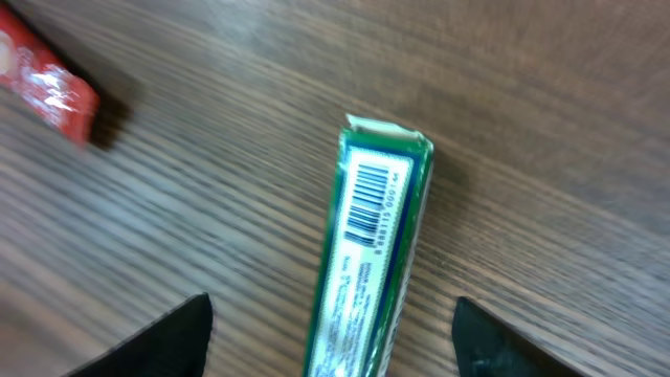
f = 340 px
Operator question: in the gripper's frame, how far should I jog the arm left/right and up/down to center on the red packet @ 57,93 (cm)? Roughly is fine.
left by 12 cm, then up by 5 cm
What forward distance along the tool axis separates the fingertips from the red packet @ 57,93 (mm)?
73 mm
